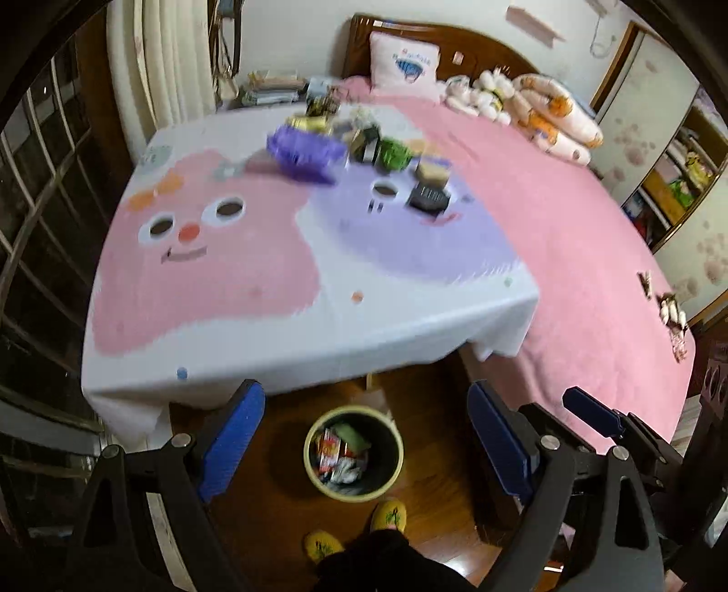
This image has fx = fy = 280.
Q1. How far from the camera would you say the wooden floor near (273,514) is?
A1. Approx. 67.5 cm

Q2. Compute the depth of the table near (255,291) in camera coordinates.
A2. Approx. 30.4 cm

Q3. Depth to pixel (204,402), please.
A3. Approx. 30.2 cm

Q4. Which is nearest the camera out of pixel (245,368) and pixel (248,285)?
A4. Pixel (245,368)

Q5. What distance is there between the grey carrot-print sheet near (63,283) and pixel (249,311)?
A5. Not visible

